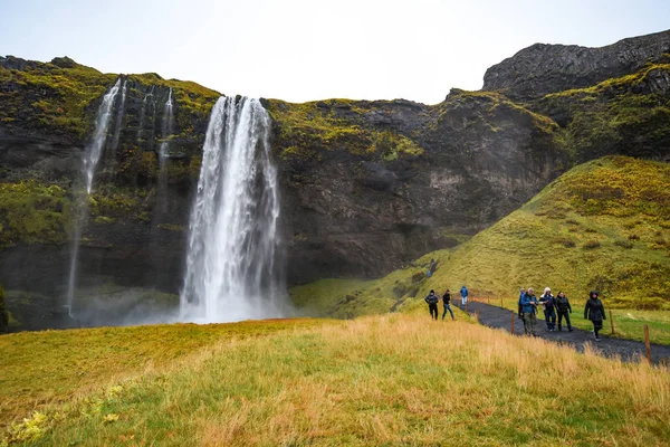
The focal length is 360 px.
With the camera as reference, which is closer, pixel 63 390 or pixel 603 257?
pixel 63 390

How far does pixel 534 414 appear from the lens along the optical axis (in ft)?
20.6

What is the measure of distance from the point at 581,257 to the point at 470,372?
35438mm

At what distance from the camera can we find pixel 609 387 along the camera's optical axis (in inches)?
293

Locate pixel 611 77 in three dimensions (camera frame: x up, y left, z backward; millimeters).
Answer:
(25988, -49287, -64438)

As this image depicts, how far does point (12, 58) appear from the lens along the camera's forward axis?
5341 cm

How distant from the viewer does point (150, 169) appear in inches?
1997

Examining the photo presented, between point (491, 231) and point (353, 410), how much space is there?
4545 cm

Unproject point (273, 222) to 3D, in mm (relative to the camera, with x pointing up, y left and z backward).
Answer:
(84, 9310, -54281)

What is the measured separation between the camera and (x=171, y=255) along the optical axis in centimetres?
5512

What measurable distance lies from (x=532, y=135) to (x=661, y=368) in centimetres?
5692

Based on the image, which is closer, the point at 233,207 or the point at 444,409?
the point at 444,409

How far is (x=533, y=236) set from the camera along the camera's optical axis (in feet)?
140

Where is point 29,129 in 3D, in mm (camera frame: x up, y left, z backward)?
(11972, 38748, -45844)

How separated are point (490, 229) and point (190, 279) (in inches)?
1685

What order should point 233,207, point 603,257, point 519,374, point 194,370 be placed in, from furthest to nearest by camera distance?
1. point 233,207
2. point 603,257
3. point 194,370
4. point 519,374

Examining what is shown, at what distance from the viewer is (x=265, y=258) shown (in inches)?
2203

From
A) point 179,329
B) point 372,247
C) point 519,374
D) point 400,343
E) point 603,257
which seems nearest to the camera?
point 519,374

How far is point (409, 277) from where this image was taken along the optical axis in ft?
170

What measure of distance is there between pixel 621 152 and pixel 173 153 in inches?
2536

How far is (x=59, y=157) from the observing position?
48.0 meters

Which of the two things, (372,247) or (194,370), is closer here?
(194,370)

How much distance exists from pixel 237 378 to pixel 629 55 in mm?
83878
